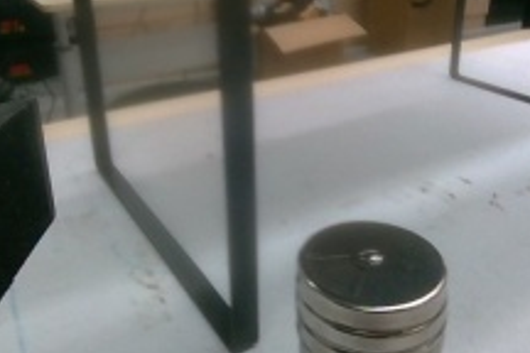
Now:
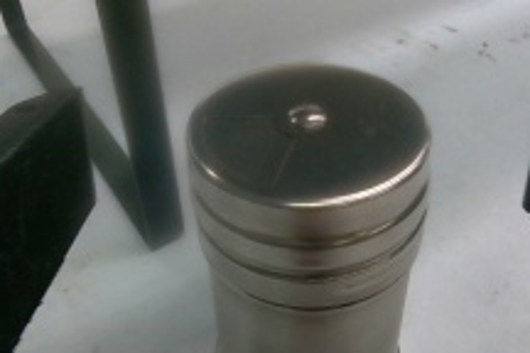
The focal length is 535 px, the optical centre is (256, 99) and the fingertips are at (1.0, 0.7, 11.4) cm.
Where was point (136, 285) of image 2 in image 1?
out of view
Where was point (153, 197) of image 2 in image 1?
[241, 313]
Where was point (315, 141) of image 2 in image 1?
[377, 272]
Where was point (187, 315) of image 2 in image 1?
out of view
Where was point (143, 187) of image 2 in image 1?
[236, 307]
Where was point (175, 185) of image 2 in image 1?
[257, 303]
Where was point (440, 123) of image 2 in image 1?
[458, 261]
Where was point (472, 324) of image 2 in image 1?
out of view
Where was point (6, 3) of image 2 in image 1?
[97, 141]
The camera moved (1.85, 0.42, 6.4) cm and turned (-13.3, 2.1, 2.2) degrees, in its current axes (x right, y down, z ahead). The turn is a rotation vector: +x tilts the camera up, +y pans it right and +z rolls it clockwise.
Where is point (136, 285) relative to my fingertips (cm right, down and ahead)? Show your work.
In image 1: out of view, so can't triangulate
Estimated depth: about 15.9 cm
Right of the camera = (x - centre x) * depth / focal length = (136 - 256) * 15.9 / 535 = -3.6 cm
Down from the camera = (y - centre y) * depth / focal length = (285 - 99) * 15.9 / 535 = 5.5 cm
From the fingertips = (right, down, depth) - fingertips = (-3.6, 5.5, 15.9) - (1.0, 0.7, 11.4) = (-4.6, 4.8, 4.5) cm
If I closed now, would that point be between the fingertips? no
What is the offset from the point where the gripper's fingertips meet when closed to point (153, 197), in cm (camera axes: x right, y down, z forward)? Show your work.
In image 1: (241, 313)
Lens distortion: small
With the camera's turn undone = (241, 313) rotated by (13.3, -2.1, -2.2) degrees = (228, 180)
Shift in x = 228 - 153 = 75 px
Pixels from centre = 228 - 256 = -28 px
Depth = (focal length * move right - pixels from centre * move ahead) / shift = (535 * 1.85 - (-28) * 6.4) / 75 = (989.75 - (-179.2)) / 75 = 1168.95 / 75 = 15.6 cm
Right of the camera = (x - centre x) * depth / focal length = (153 - 256) * 15.6 / 535 = -3.0 cm
Down from the camera = (y - centre y) * depth / focal length = (197 - 99) * 15.6 / 535 = 2.9 cm
From the fingertips = (right, down, depth) - fingertips = (-3.0, 2.9, 15.6) - (1.0, 0.7, 11.4) = (-4.0, 2.2, 4.2) cm
If I closed now, would that point be between the fingertips? no
